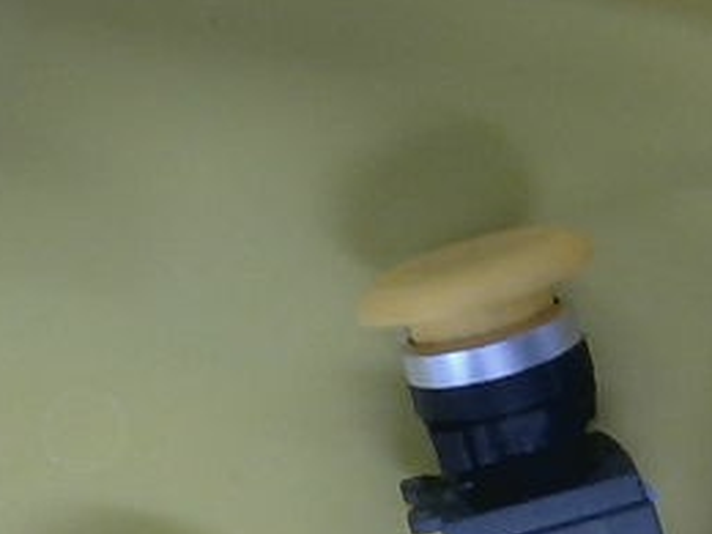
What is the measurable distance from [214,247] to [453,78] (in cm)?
5.2

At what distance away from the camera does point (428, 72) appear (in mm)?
226

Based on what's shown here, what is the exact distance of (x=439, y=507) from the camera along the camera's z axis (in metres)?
0.205

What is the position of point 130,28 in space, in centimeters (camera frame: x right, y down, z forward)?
(-4.0, -4.3, 22.6)

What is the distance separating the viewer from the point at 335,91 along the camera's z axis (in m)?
0.227

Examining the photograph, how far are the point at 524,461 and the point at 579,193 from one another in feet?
0.168

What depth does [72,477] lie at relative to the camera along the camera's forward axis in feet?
0.758

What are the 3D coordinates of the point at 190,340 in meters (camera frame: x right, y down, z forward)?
(-0.030, 0.013, 0.229)

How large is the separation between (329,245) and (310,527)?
2.03 inches

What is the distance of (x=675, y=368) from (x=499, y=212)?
4.1 centimetres

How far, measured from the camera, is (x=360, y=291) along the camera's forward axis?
229 mm

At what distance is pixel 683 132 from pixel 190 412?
10.0cm

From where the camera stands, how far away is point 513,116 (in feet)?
0.743

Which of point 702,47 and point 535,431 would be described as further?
point 702,47

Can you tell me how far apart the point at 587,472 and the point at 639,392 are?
0.033 m

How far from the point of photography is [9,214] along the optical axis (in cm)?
22.8

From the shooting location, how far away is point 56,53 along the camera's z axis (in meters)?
0.227

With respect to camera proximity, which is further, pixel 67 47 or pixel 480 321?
pixel 67 47

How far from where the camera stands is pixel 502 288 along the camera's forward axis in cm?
20.2

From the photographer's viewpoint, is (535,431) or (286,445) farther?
(286,445)

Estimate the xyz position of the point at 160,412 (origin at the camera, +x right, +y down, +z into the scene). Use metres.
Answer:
(-0.036, 0.027, 0.230)
